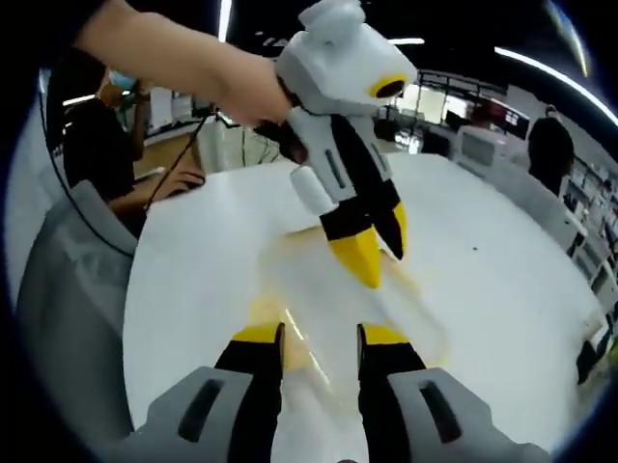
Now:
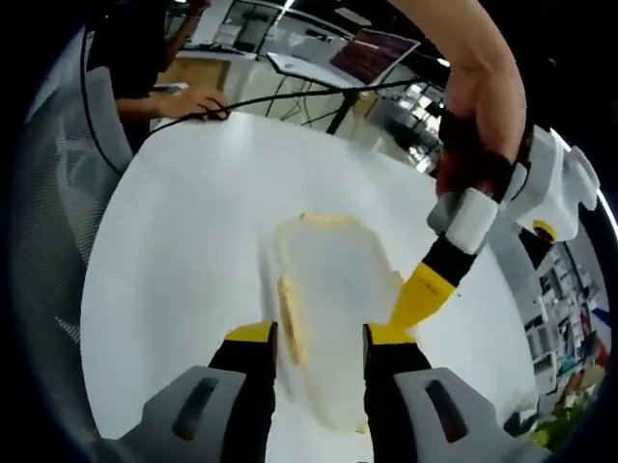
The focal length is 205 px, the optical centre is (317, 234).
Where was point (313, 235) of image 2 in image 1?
[300, 250]
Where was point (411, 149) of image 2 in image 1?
[396, 136]
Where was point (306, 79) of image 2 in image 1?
hidden
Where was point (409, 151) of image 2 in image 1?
[395, 140]
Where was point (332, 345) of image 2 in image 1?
[341, 340]
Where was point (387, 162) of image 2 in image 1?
hidden
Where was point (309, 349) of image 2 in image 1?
[318, 349]
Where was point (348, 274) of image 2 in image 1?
[342, 272]
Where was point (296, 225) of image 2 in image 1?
[283, 247]
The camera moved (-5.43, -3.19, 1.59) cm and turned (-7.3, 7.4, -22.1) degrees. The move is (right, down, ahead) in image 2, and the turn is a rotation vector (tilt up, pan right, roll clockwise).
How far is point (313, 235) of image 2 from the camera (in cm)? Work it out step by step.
Same point in image 1: (300, 250)
Lens distortion: small
Without the rotation = (300, 250) rotated by (7.3, -7.4, 22.1) degrees = (274, 212)
Disparity in x = 274 − 313 = -39 px
Pixels from centre = 274 − 317 = -43 px
Depth = (focal length × move right − pixels from centre × move ahead) / disparity = (205 × (-5.43) − (-43) × 1.59) / (-39) = (-1113.15 − (-68.37)) / (-39) = -1044.78 / (-39) = 26.8 cm
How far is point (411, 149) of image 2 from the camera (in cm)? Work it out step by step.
Same point in image 1: (396, 136)
Lens distortion: too large to triangulate
Estimated depth ≈ 413.5 cm
